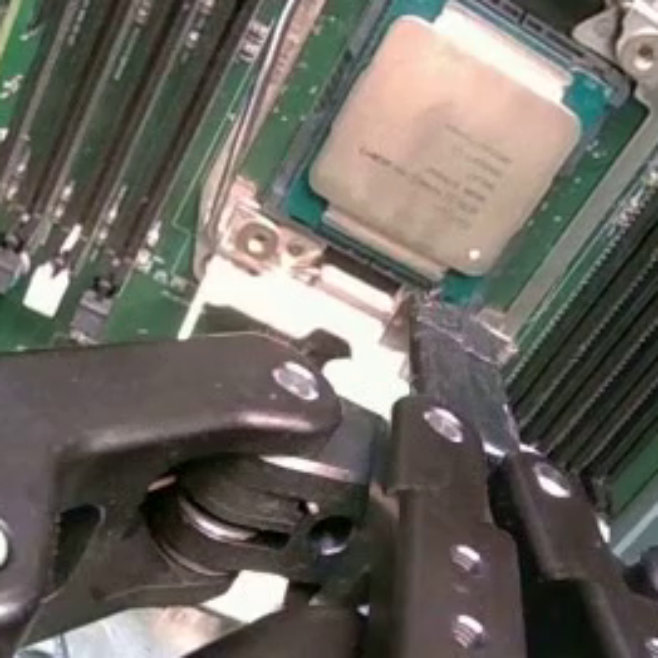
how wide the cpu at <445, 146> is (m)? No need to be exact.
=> Around 0.04 meters across.
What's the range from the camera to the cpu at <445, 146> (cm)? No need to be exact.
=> It's 19 centimeters away.
